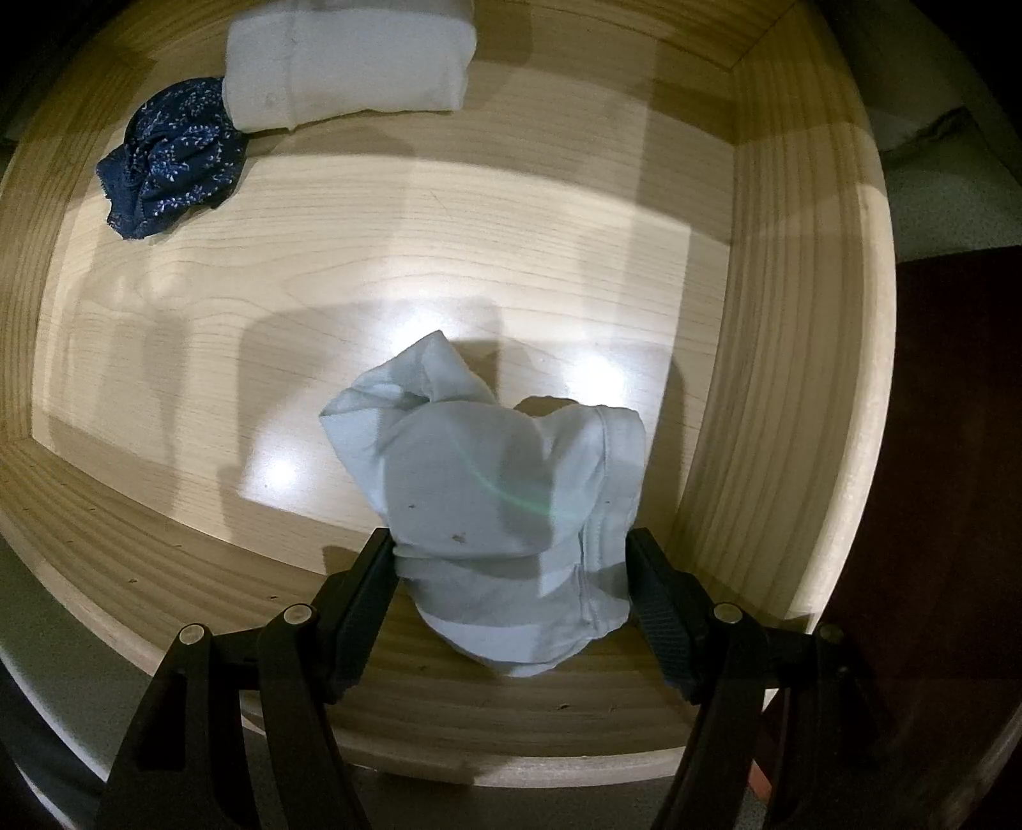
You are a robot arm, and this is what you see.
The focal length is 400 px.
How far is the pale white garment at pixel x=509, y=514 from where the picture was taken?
10 centimetres
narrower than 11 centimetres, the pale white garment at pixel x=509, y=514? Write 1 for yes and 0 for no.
1
